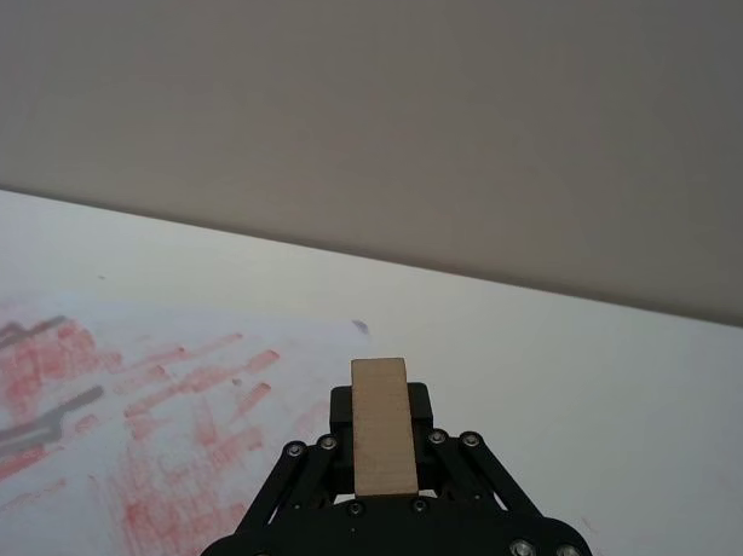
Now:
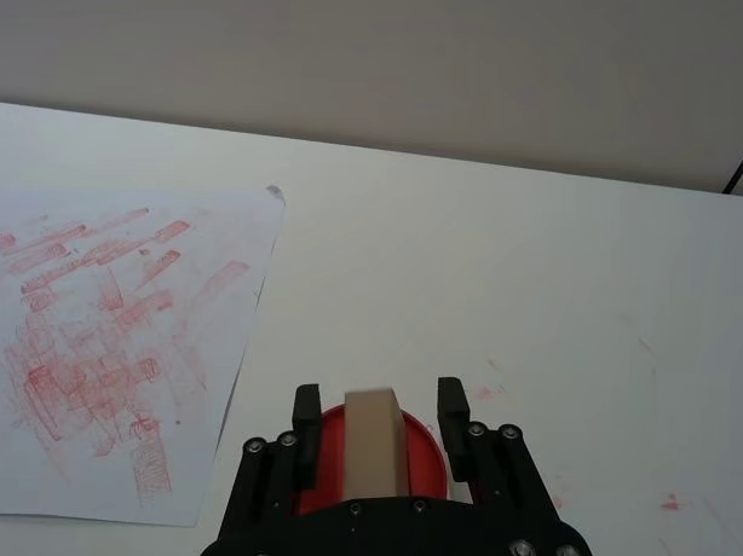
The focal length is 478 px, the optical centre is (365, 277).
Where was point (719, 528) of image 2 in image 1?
out of view
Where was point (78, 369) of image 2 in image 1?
[172, 509]
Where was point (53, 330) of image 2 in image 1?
[151, 462]
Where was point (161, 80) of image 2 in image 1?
[259, 205]
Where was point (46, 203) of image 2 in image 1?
[150, 321]
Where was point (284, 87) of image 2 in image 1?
[373, 221]
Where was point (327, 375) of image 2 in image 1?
hidden
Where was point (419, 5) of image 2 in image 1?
[511, 166]
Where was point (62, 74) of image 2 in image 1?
[172, 193]
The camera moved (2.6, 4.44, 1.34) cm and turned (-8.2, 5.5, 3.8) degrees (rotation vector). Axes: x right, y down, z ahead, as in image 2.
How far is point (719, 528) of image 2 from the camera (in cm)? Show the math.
Match in image 1: out of view, so can't triangulate
Estimated depth ≈ 17.6 cm
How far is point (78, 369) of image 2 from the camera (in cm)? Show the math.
Match in image 1: (172, 509)
Lens distortion: small
Without the rotation = (172, 509) rotated by (8.2, -5.5, -3.8) degrees = (143, 450)
Disparity in y = 450 - 369 = 81 px
Pixels from centre = 450 - 277 = 173 px
Depth = (focal length * move down - pixels from centre * move ahead) / disparity = (478 * 4.44 - 173 * 1.34) / 81 = (2122.32 - 231.82) / 81 = 1890.5 / 81 = 23.3 cm
